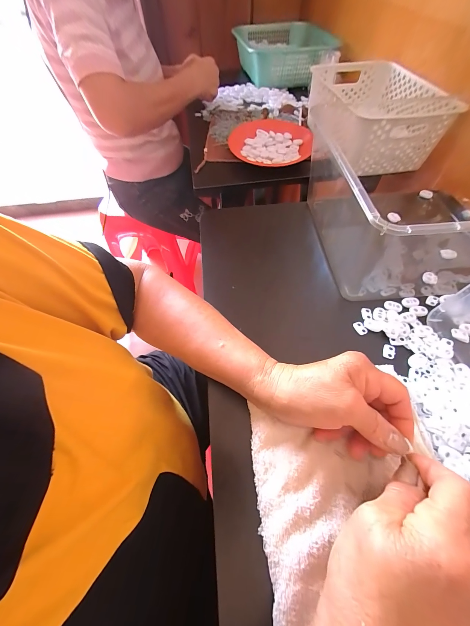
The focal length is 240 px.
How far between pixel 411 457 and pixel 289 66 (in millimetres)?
1029

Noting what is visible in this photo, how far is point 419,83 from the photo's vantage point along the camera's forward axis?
0.531m

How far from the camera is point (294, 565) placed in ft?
0.613

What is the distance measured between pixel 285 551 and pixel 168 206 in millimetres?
826

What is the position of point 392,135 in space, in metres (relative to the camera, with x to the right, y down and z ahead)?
(0.293, -0.331, 0.455)

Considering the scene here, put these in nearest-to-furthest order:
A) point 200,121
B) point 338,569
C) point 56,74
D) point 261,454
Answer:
point 338,569 < point 261,454 < point 56,74 < point 200,121

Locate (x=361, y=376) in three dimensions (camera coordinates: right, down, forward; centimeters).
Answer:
(10.4, 5.2, 20.0)

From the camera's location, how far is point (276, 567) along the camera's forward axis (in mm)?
192

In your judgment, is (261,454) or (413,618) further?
(261,454)

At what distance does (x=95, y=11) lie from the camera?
42.4cm

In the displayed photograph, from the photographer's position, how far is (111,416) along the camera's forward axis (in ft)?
0.651

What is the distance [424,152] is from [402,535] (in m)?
0.664

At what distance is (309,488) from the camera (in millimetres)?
217

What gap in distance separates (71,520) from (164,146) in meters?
0.821

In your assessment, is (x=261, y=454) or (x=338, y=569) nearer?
(x=338, y=569)

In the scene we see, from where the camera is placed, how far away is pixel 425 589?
12.3 centimetres

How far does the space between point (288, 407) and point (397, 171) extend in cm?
58.7

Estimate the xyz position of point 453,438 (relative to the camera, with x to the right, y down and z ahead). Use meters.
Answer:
(0.219, 0.126, 0.245)

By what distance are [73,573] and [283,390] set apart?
6.85 inches

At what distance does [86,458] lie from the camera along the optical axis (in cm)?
16.9

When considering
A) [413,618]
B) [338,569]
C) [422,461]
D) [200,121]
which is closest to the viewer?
[413,618]

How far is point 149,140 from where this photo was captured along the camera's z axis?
0.673 m

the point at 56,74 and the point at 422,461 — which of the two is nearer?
the point at 422,461
